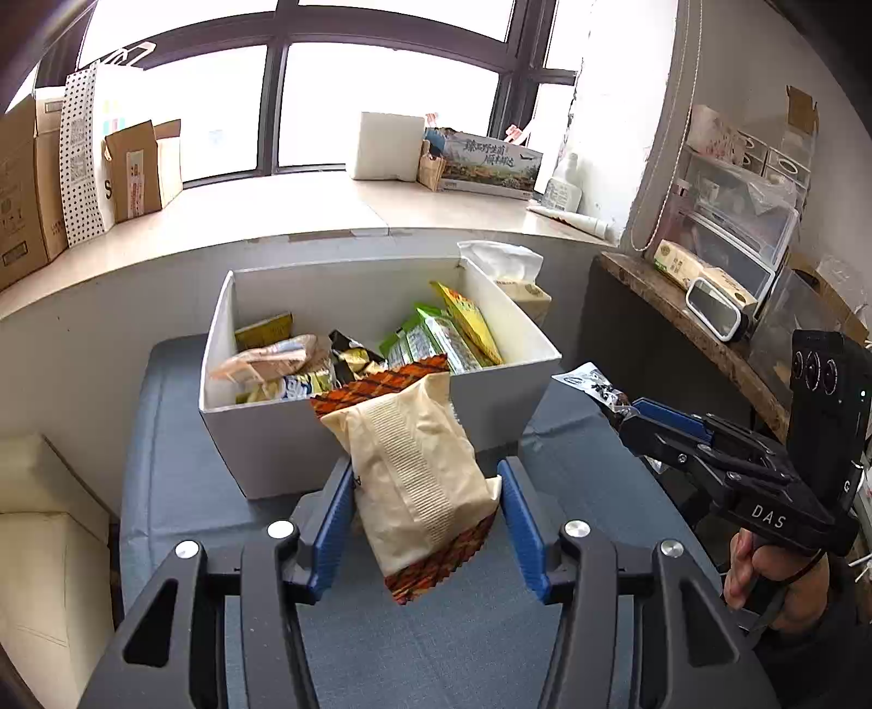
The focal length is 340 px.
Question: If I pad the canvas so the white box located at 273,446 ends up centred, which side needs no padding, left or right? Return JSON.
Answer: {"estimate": "right"}

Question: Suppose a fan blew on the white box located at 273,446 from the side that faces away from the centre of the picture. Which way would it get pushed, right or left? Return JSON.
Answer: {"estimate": "right"}

